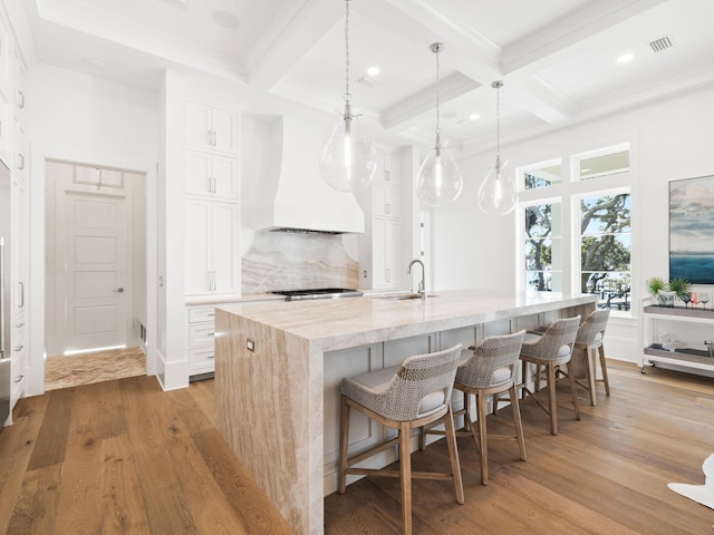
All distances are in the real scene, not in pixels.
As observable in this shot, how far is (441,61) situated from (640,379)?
12.2 feet

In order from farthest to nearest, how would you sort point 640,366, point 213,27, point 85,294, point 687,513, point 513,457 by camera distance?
point 85,294
point 640,366
point 213,27
point 513,457
point 687,513

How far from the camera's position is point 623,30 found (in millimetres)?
3084

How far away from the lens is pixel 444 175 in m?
3.08

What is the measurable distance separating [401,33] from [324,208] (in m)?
2.23

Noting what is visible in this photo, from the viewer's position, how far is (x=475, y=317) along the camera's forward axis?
212 cm

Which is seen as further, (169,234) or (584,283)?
(584,283)

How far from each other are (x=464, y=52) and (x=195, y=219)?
120 inches

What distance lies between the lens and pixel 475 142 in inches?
234

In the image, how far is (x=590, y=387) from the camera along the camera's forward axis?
3064 mm

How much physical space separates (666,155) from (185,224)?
17.4 ft

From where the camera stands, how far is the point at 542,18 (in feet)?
9.95

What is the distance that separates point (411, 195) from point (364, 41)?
8.85 feet

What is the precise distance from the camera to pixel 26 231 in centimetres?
323

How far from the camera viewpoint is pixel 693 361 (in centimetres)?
363

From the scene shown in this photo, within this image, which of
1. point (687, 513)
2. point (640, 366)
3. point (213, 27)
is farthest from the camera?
point (640, 366)

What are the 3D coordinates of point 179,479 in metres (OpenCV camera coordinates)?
(-0.98, 1.17, 2.03)

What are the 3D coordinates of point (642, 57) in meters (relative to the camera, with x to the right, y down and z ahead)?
(2.78, -2.05, 3.62)

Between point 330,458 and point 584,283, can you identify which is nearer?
point 330,458

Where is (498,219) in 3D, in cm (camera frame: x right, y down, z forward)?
(225, -77, 589)

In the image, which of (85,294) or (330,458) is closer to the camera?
(330,458)

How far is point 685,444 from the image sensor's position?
2.40 meters

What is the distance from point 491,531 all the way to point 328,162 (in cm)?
222
